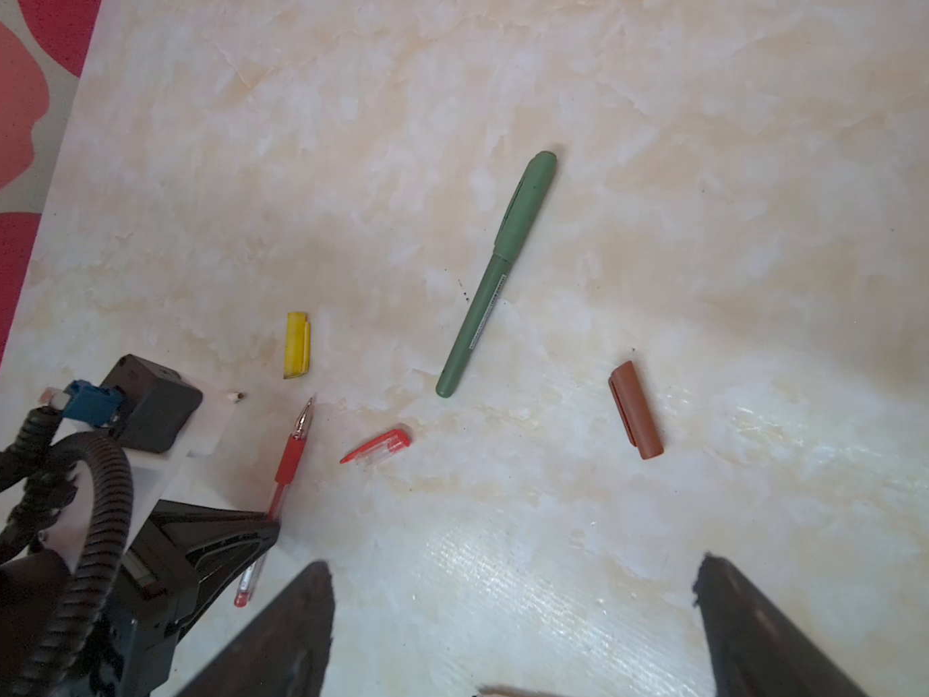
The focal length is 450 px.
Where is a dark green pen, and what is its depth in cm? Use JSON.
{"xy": [533, 183], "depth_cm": 24.6}
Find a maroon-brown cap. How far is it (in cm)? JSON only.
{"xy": [627, 391], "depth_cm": 21.6}
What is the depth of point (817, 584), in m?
0.187
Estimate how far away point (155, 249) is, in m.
0.386
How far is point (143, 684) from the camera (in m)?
0.189
